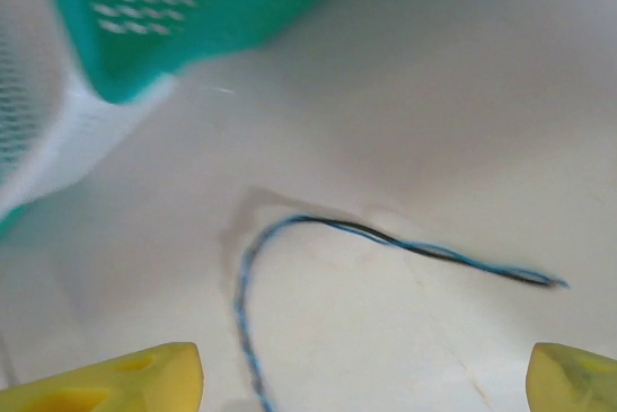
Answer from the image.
[request] Which side should I shove the white basket near (59, 128) from, left or right, so it slides out of the frame across the closer side edge?
[reply] Right.
[request] Is the teal basket near (149, 5) closer to the image's right edge than to its left edge?
[reply] No.
[request] Pushing the white basket near (59, 128) rightward: does that bring it nearer the image centre?
[reply] Yes.
